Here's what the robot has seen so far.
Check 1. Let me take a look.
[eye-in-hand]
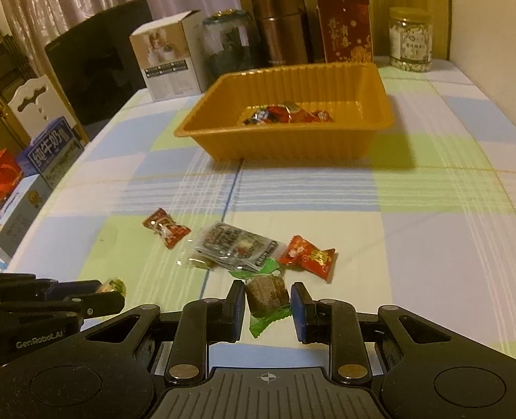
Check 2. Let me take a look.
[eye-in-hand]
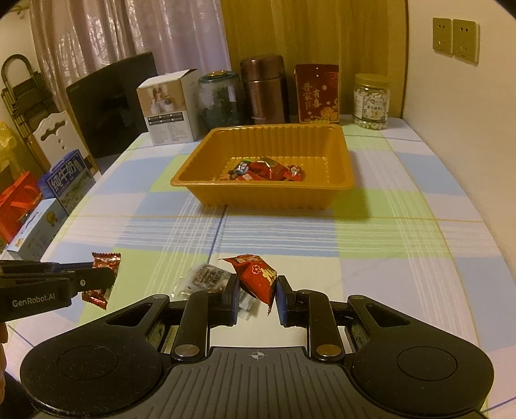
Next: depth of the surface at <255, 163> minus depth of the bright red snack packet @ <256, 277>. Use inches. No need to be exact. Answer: 11
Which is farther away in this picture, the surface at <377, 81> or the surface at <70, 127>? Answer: surface at <70, 127>
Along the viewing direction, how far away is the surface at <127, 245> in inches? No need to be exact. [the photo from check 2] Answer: 14
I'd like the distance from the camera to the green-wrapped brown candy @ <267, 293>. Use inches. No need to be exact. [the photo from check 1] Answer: 5
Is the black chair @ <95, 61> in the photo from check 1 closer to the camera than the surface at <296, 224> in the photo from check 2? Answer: No.
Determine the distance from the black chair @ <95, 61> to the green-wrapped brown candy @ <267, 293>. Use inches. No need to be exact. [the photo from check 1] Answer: 38
